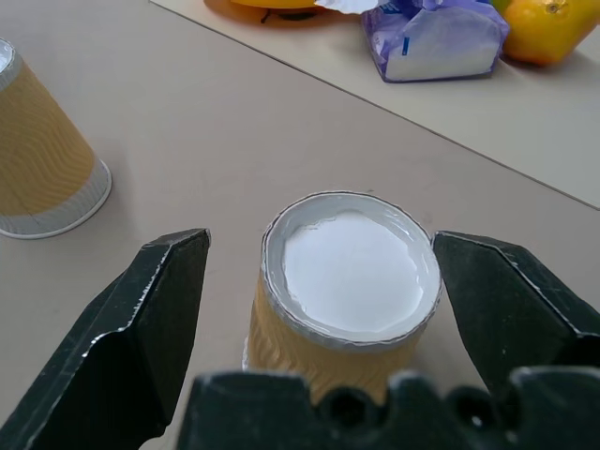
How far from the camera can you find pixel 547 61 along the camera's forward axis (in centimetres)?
31.9

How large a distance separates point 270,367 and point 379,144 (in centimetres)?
20.5

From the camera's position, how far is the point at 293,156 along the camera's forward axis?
0.26 metres

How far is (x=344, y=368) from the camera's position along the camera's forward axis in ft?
0.34

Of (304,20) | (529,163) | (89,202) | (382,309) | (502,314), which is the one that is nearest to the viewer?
(502,314)

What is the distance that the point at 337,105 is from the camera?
0.30 m

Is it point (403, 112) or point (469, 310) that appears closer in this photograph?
point (469, 310)

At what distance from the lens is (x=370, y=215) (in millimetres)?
127

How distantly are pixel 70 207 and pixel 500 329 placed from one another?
216mm

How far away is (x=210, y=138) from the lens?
274 mm

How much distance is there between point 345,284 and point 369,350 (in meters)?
0.02

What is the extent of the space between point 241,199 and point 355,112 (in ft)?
0.41

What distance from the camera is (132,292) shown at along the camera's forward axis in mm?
64

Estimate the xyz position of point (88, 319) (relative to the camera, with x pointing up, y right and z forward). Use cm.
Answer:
(-1.6, -3.3, 6.0)

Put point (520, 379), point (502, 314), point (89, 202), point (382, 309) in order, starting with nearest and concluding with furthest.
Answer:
point (520, 379) → point (502, 314) → point (382, 309) → point (89, 202)

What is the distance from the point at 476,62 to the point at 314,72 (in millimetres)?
136

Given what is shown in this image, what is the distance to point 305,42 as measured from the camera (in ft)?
1.19

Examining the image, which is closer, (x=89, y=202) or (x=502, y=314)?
(x=502, y=314)

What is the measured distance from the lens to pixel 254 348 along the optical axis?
122 millimetres

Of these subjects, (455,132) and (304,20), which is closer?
(455,132)

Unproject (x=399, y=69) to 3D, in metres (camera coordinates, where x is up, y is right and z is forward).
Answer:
(0.125, 0.087, 0.301)

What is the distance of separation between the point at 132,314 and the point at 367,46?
36.8 centimetres

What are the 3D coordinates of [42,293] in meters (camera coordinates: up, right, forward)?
(-0.037, -0.131, 0.193)
